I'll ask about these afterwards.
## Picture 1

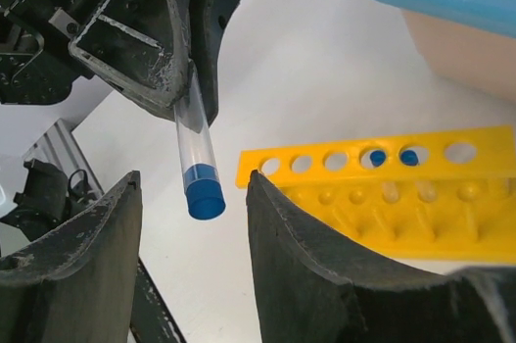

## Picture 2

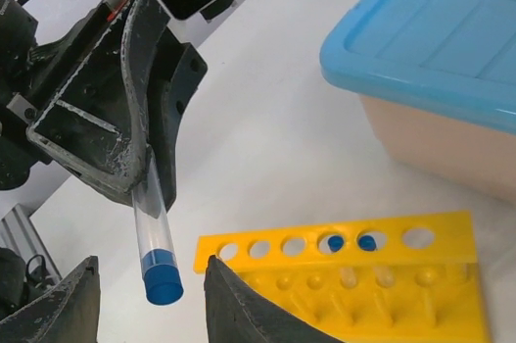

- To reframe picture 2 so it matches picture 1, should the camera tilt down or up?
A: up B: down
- B
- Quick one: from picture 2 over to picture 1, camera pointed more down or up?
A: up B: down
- B
